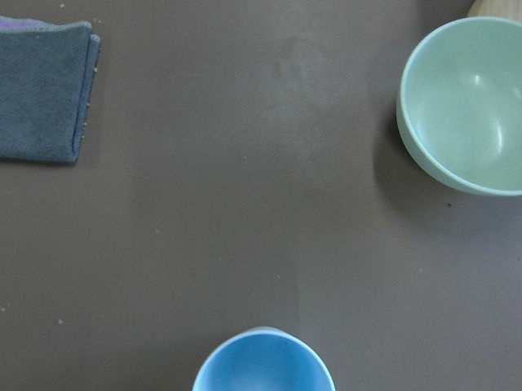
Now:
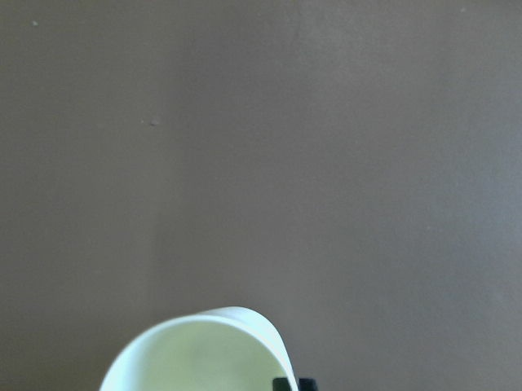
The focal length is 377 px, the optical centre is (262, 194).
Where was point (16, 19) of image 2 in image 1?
[41, 317]
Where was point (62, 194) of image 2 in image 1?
out of view
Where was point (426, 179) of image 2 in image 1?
out of view
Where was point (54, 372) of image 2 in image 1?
out of view
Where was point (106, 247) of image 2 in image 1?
out of view
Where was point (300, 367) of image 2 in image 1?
out of view
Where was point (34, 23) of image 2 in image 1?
[58, 319]
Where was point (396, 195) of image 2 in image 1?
out of view
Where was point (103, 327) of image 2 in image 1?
out of view
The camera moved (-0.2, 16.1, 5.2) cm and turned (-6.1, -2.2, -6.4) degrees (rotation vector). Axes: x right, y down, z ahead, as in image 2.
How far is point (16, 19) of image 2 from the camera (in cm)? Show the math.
Same point in image 1: (41, 317)
Lens distortion: small
With the camera's turn undone = (41, 317) rotated by (6.1, 2.2, 6.4) degrees = (56, 249)
Disparity in y = 249 - 19 = 230 px
Pixels from centre = 249 - 194 = 55 px
Depth = (focal length * move down - pixels from centre * move ahead) / disparity = (377 * 16.1 - 55 * 5.2) / 230 = (6069.7 - 286) / 230 = 5783.7 / 230 = 25.1 cm
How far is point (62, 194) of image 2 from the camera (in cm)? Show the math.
Same point in image 1: out of view, so can't triangulate
Estimated depth: about 23.6 cm
